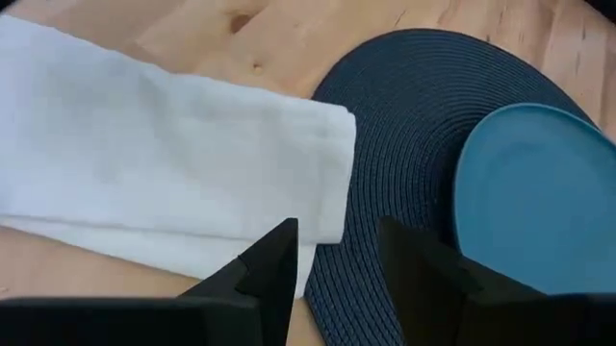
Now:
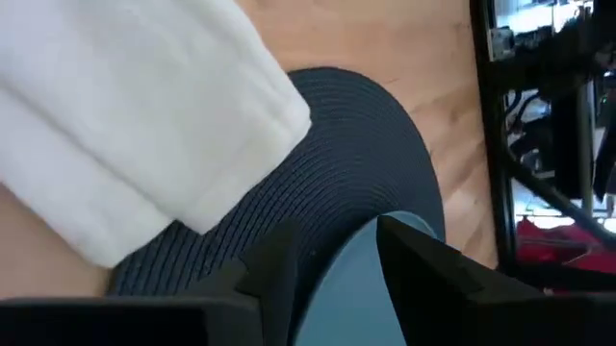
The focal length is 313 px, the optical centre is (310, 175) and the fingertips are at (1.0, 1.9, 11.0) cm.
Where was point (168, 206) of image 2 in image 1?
[305, 238]
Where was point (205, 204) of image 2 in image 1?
[324, 221]
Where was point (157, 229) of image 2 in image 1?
[310, 257]
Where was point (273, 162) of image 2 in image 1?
[346, 168]
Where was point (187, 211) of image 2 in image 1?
[319, 234]
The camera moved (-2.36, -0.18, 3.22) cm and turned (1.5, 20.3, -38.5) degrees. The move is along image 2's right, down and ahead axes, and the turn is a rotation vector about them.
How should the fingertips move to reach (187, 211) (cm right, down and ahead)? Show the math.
Match in image 1: (319, 234)
Lens distortion: small
Without the rotation = (319, 234) rotated by (-1.5, -20.3, 38.5) degrees = (167, 201)
Shift in x = 167 - 187 = -20 px
Pixels from centre = 167 - 310 = -143 px
Depth = (focal length * move right - pixels from centre * move ahead) / shift = (313 * (-2.36) - (-143) * 3.22) / (-20) = (-738.68 - (-460.46)) / (-20) = -278.22 / (-20) = 13.9 cm
Right of the camera = (x - centre x) * depth / focal length = (187 - 310) * 13.9 / 313 = -5.5 cm
Down from the camera = (y - centre y) * depth / focal length = (211 - 175) * 13.9 / 313 = 1.6 cm
From the fingertips = (right, down, depth) - fingertips = (-5.5, 1.6, 13.9) - (1.0, 1.9, 11.0) = (-6.5, -0.3, 2.9) cm
If I closed now, would that point be between the fingertips? no
